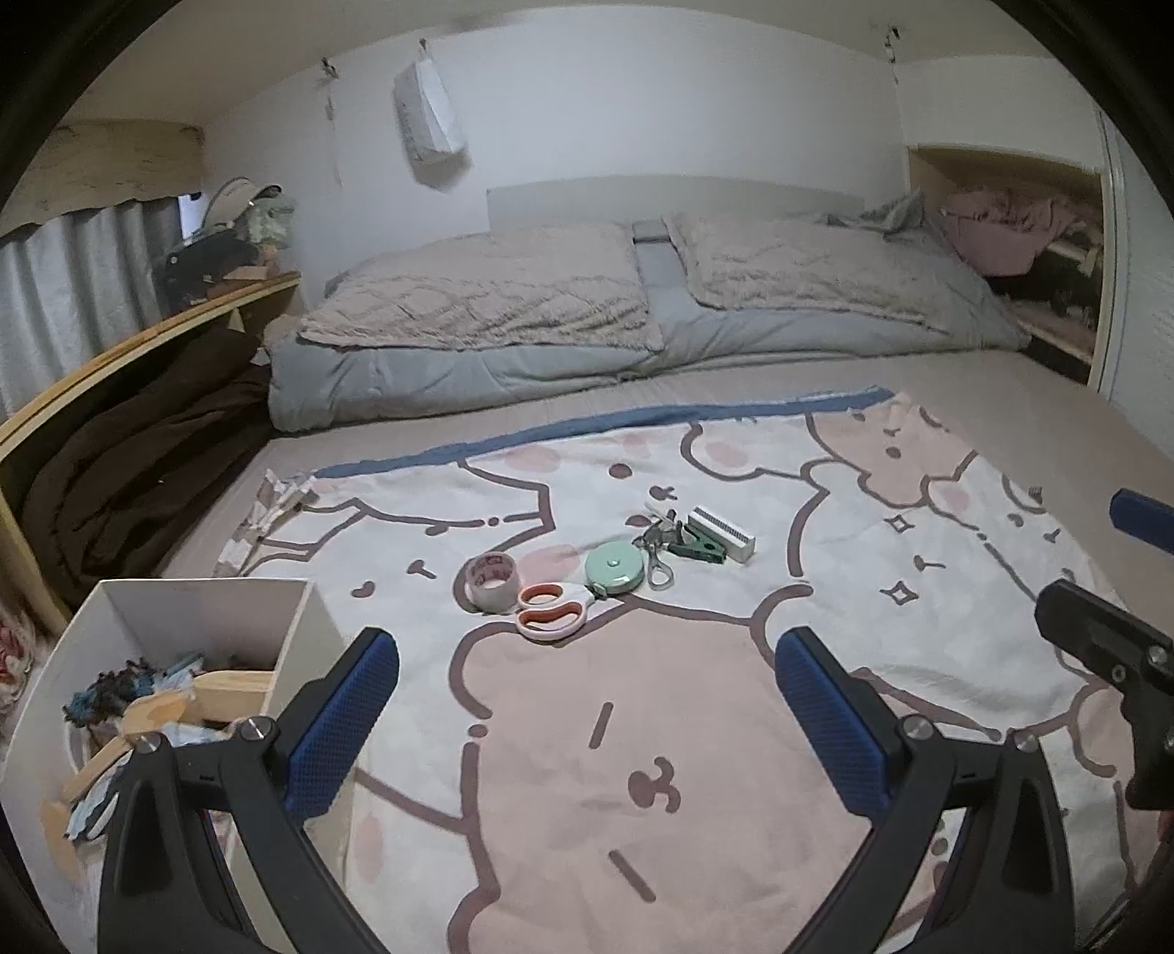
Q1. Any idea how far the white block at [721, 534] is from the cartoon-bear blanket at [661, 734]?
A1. 187 millimeters

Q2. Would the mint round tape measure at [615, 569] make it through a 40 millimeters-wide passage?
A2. no

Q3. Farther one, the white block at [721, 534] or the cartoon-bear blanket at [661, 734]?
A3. the white block

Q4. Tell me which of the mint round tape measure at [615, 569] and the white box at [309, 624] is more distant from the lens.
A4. the mint round tape measure

